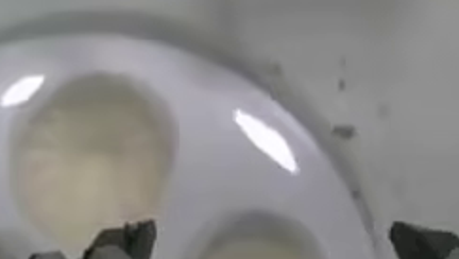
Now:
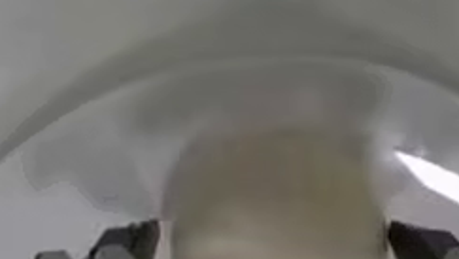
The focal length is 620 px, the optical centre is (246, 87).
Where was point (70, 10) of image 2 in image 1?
out of view
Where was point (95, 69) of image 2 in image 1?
out of view
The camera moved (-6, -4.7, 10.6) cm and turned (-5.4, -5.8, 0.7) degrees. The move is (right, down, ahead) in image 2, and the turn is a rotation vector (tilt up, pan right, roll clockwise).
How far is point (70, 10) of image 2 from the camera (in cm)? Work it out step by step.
Same point in image 1: out of view, so can't triangulate
Estimated depth ~ 24.8 cm
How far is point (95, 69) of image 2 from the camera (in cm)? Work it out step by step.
Same point in image 1: out of view, so can't triangulate
Estimated depth ~ 24.7 cm
